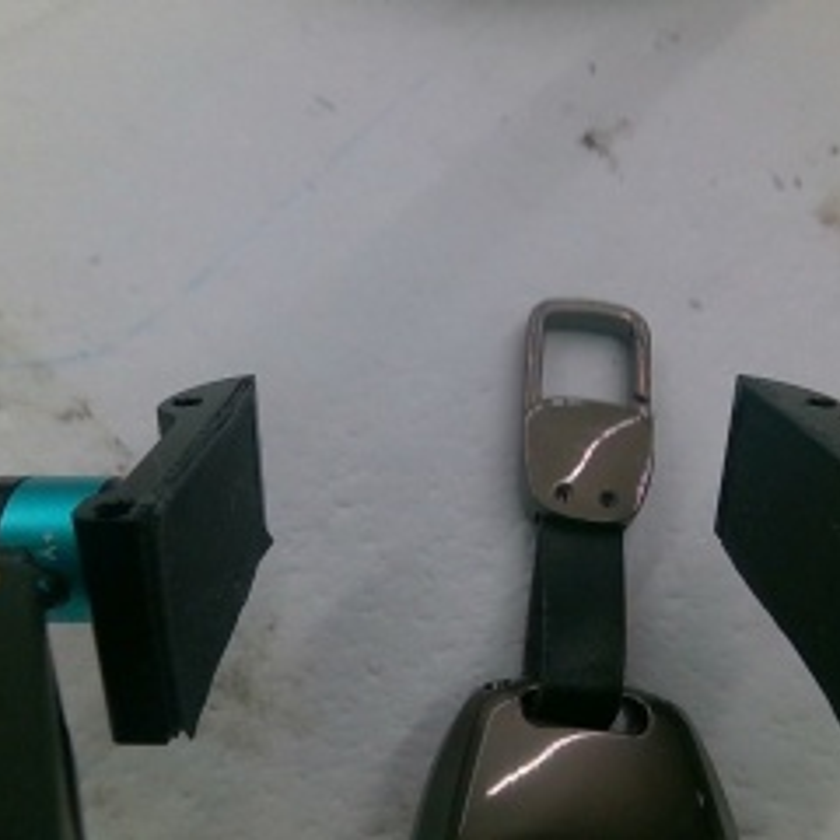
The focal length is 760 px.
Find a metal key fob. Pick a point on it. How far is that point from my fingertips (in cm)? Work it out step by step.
Where the fingertips would meet: at (492, 470), depth ~ 11.4 cm
Metal key fob: at (533, 782), depth ~ 9.0 cm
Forward = object depth - fingertip depth = 9.0 - 11.4 = -2.4 cm
Right of the fingertips ~ 0.3 cm
Down from the fingertips ~ 3.5 cm
Straight-line distance = sqrt(forward**2 + right**2 + down**2) = sqrt((-2.4)**2 + 0.3**2 + 3.5**2) = 4.3 cm
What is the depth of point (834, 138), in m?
0.165
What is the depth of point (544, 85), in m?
0.171
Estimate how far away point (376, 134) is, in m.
0.163
